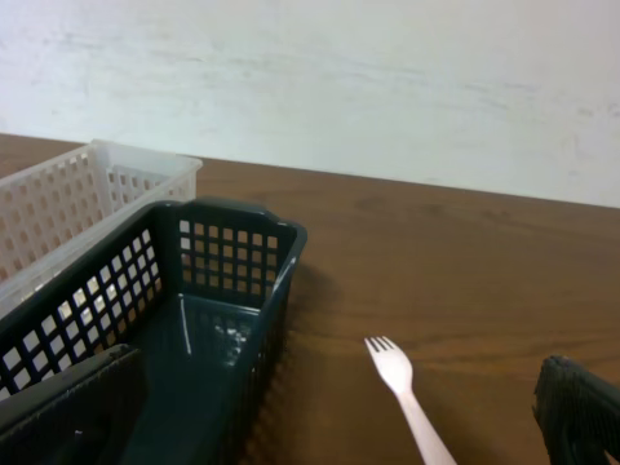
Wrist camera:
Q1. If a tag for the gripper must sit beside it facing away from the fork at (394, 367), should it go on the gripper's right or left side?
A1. Left.

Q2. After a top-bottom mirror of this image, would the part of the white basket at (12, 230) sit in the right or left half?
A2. Left.

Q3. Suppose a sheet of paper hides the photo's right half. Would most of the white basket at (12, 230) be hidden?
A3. No.

